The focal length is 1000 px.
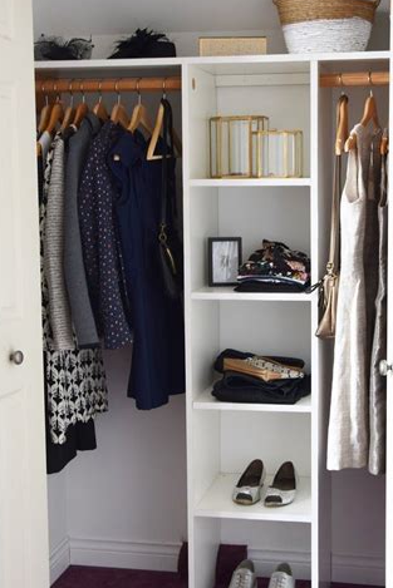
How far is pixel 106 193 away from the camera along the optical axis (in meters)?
3.27

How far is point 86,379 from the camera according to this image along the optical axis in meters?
3.39

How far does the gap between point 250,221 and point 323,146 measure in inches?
19.6

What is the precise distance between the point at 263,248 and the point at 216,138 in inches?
16.3

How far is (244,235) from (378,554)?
127cm

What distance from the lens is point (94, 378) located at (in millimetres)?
3457

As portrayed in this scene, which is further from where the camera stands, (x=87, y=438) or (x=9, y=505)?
(x=87, y=438)

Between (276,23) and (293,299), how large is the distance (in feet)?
3.37

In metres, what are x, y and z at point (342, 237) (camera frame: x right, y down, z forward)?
(0.45, -0.17, 3.05)

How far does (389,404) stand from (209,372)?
1.10 meters

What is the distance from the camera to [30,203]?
284cm

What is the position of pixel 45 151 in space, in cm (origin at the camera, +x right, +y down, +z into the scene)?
(-50, -47, 331)

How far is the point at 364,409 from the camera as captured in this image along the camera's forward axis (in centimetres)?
311

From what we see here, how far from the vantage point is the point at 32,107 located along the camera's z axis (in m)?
2.85

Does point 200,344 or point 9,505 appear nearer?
point 9,505

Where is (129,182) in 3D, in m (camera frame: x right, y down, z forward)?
(-0.22, -0.37, 3.31)

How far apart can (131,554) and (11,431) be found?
4.18 feet

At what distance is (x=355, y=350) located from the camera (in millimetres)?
3076

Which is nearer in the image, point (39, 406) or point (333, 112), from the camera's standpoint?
point (39, 406)

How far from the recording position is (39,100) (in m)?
3.57

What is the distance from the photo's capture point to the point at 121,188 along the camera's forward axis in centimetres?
332
